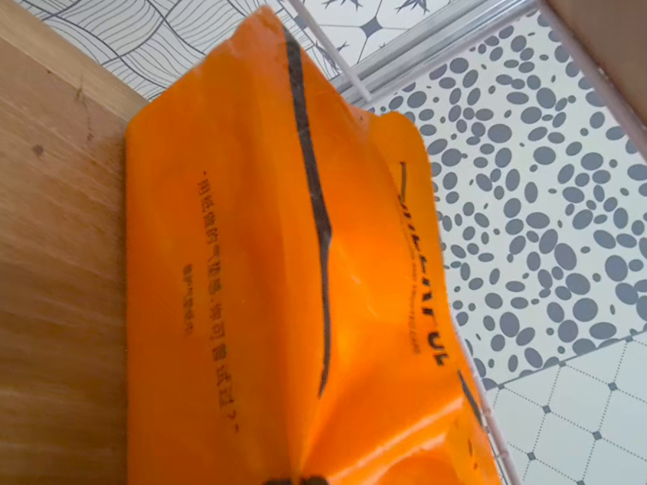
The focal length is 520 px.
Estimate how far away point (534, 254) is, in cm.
48.9
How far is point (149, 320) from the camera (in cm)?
13.5
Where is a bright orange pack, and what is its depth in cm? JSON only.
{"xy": [298, 365], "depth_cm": 10.1}
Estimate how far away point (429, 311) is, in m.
0.121
